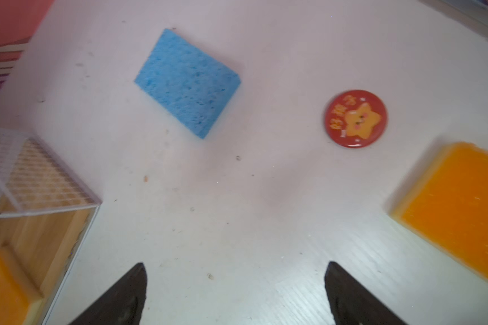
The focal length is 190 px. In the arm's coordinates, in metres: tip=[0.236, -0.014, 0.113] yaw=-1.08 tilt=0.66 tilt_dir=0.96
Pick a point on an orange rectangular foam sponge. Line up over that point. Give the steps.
Orange rectangular foam sponge: at (456, 208)
Where the gripper would land: (265, 229)
Error right in the image ≈ 0.142 m
Error up in the image ≈ 0.025 m
Image right, in the arm's axes = (cos(yaw), sin(yaw)) = (cos(-1.08), sin(-1.08)) = (0.471, -0.882)
Image up, in the arm's axes = (-sin(yaw), cos(yaw)) = (0.882, 0.471)
Move = error right × image right + error up × image up = 0.142 × (0.471, -0.882) + 0.025 × (0.882, 0.471) = (0.089, -0.113) m
Goal = tip + move = (0.236, -0.014) + (0.089, -0.113) = (0.325, -0.127) m
Distance to move = √(0.089² + (-0.113)²) = 0.144 m
Already lined up (within 0.02 m)? 0.144 ≥ 0.02, so no
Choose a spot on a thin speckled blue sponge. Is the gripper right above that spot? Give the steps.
Thin speckled blue sponge: at (190, 83)
Where the gripper would land: (265, 229)
Error right in the image ≈ -0.079 m
Error up in the image ≈ 0.152 m
Image right, in the arm's axes = (cos(yaw), sin(yaw)) = (cos(-1.08), sin(-1.08)) = (0.471, -0.882)
Image up, in the arm's axes = (-sin(yaw), cos(yaw)) = (0.882, 0.471)
Move = error right × image right + error up × image up = -0.079 × (0.471, -0.882) + 0.152 × (0.882, 0.471) = (0.097, 0.141) m
Goal = tip + move = (0.236, -0.014) + (0.097, 0.141) = (0.333, 0.127) m
Distance to move = √(0.097² + 0.141²) = 0.171 m
Lined up (within 0.02 m)? 0.171 ≥ 0.02, so no
